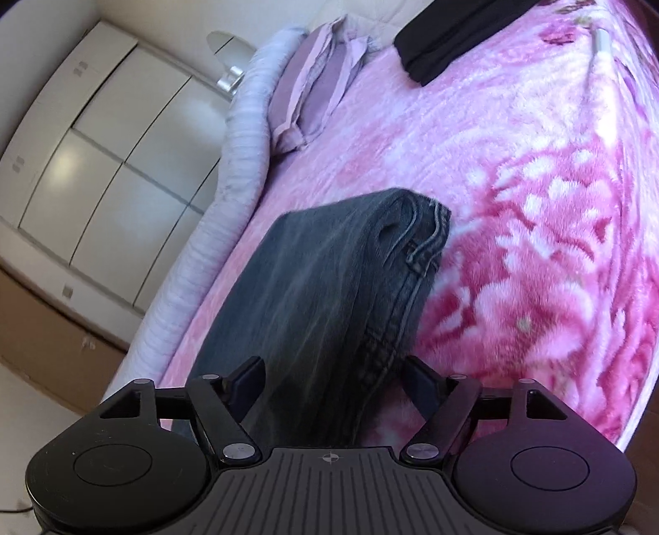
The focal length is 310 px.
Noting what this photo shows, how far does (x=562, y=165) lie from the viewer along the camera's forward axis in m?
0.145

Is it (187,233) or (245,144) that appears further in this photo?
(187,233)

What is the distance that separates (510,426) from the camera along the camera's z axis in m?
0.058

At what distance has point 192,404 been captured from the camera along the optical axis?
7.4cm

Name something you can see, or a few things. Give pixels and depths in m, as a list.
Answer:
- folded black garment (448, 34): 0.323 m
- white wardrobe (93, 164): 1.684 m
- white bolster (243, 138): 0.838 m
- lilac pillow (318, 84): 0.813 m
- pink flowered blanket (519, 205): 0.162 m

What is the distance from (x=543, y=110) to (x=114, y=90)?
8.524 ft

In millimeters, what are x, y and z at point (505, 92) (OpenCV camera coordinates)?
(162, -165, 222)

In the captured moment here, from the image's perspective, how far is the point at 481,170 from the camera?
0.674 ft

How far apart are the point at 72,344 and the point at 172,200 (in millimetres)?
1330

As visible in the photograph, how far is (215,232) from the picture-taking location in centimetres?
83.6

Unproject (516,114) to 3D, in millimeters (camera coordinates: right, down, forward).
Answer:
(151, -127, 198)

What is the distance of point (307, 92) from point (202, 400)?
906 mm

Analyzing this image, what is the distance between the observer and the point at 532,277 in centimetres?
13.5

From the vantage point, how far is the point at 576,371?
0.099 metres

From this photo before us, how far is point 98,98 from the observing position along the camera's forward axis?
158.7cm

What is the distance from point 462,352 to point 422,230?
0.222 ft

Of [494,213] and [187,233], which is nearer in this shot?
[494,213]

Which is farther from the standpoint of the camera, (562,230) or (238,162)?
(238,162)
